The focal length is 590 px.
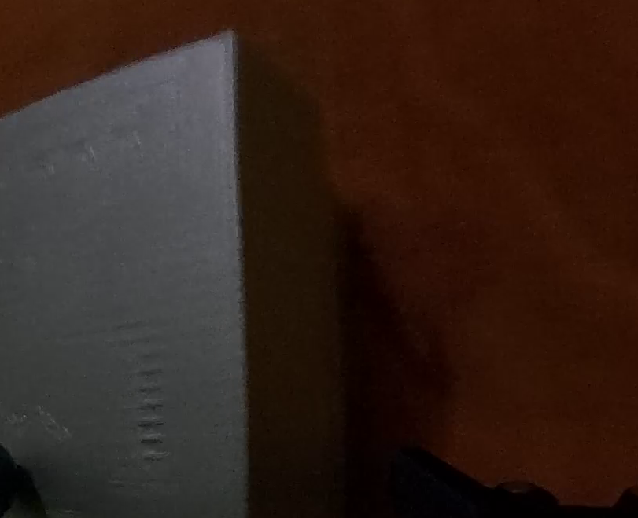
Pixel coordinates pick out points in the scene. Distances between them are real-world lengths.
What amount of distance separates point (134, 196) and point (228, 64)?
0.117 ft

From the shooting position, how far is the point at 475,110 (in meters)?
0.21

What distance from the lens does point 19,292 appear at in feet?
0.42

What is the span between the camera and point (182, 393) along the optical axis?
11.0cm

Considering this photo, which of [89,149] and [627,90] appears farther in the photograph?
[627,90]

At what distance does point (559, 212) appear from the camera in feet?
0.64

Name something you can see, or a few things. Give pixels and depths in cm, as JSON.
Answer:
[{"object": "table", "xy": [562, 98], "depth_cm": 20.6}]

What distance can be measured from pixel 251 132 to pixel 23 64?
0.826 ft

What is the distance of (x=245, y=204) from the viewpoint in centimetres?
11.8

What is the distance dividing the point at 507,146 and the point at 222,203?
0.13m

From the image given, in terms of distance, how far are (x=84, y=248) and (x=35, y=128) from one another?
0.129ft

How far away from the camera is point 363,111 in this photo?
227 millimetres

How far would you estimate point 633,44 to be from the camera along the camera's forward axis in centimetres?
20.5

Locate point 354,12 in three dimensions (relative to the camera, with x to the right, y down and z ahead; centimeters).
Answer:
(1.9, -10.9, 24.4)

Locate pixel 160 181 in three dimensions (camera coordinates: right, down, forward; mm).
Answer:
(-33, -17, 122)

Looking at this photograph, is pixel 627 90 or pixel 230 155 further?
pixel 627 90

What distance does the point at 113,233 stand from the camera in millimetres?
123

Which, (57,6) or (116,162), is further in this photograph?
(57,6)
